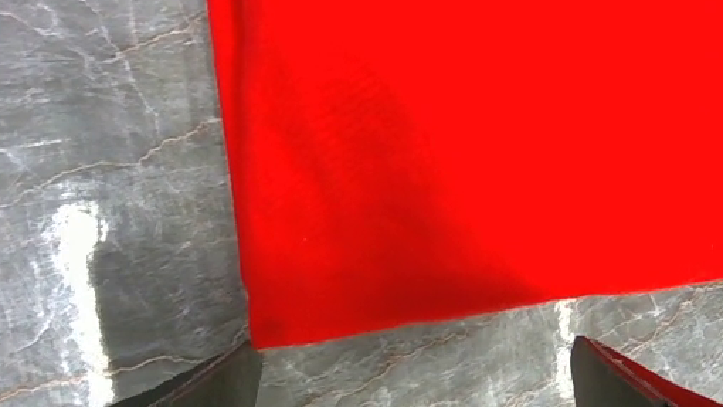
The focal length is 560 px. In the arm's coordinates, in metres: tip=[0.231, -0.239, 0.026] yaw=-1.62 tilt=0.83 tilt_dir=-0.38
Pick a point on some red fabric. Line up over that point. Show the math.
Red fabric: pixel (471, 129)
Where the gripper would land: (391, 343)
Error right in the picture ≈ 0.022 m
Error up in the picture ≈ 0.062 m
Picture right, in the arm's axes = (cos(yaw), sin(yaw)) = (cos(-1.62), sin(-1.62)) = (-0.049, -0.999)
Picture up, in the arm's axes = (-sin(yaw), cos(yaw)) = (0.999, -0.049)
Move = error right × picture right + error up × picture up = 0.022 × (-0.049, -0.999) + 0.062 × (0.999, -0.049) = (0.061, -0.025) m
Goal = tip + move = (0.231, -0.239) + (0.061, -0.025) = (0.292, -0.264) m
Length of the move = √(0.061² + (-0.025)²) = 0.066 m
Lined up before moving (within 0.02 m)? 0.066 ≥ 0.02, so no
